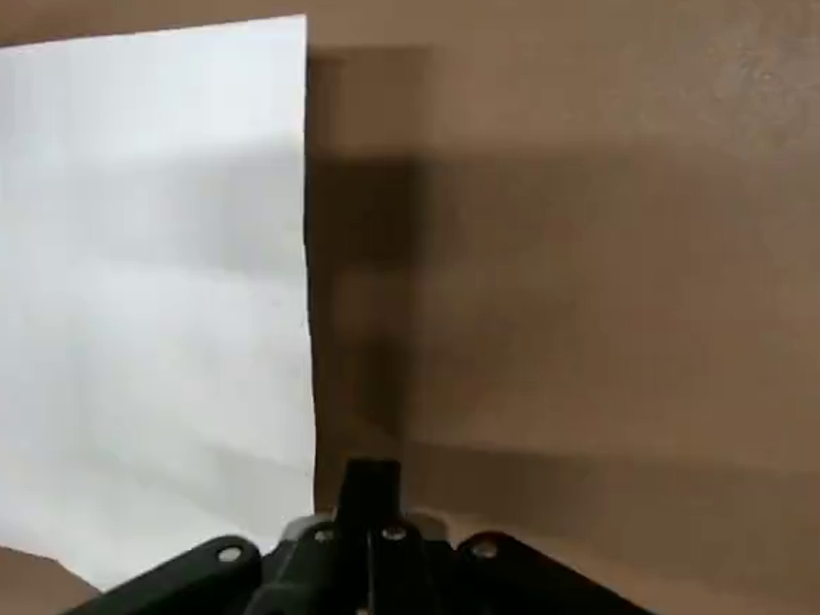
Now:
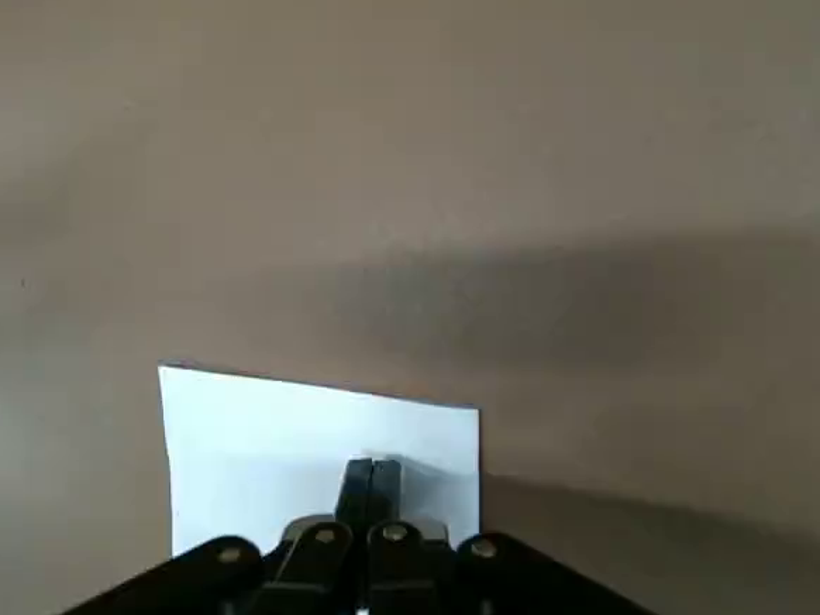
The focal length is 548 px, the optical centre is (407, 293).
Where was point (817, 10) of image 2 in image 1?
out of view
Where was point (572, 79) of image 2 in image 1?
out of view
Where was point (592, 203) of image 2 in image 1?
out of view
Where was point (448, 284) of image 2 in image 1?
out of view
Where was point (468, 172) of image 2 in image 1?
out of view
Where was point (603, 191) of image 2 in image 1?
out of view
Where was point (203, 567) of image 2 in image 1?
on the gripper
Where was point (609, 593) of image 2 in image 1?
on the gripper
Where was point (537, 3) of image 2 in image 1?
out of view
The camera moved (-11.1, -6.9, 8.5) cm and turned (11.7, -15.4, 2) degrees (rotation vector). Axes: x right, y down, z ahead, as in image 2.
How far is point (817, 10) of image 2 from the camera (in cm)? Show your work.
Same point in image 1: out of view, so can't triangulate
Estimated depth ≈ 10.3 cm
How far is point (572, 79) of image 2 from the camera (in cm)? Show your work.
Same point in image 1: out of view, so can't triangulate
Estimated depth ≈ 13.0 cm
